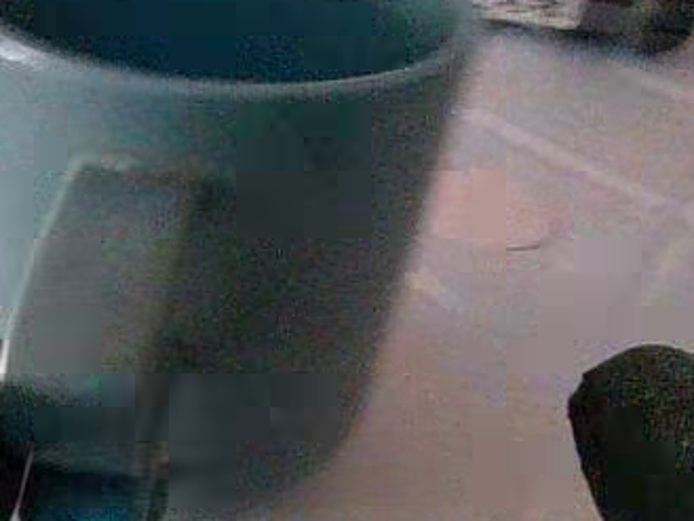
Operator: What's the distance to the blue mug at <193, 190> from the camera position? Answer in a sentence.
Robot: The image puts the blue mug at <193, 190> at a depth of 8.7 centimeters.
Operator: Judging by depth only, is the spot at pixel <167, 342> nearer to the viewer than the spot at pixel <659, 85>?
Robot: yes
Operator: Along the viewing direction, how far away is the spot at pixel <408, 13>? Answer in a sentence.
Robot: Seen from the camera, the spot at pixel <408, 13> lies at a depth of 14.1 centimeters.
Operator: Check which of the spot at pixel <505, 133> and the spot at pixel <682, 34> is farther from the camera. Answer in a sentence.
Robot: Between the spot at pixel <682, 34> and the spot at pixel <505, 133>, the one that lies farther from the camera is the spot at pixel <682, 34>.
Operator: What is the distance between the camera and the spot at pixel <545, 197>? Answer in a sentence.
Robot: From the lens, the spot at pixel <545, 197> is about 27.3 centimeters away.
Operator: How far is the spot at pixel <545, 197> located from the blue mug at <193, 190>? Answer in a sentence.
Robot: The Euclidean distance from the spot at pixel <545, 197> to the blue mug at <193, 190> measures 20.1 centimeters.
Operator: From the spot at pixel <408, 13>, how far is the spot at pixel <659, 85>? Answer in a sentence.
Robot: Going straight from the spot at pixel <408, 13> to the spot at pixel <659, 85> covers 25.4 centimeters.
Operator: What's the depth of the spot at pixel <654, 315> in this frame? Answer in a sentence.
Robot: Along the camera's viewing axis, the spot at pixel <654, 315> is 23.3 centimeters out.
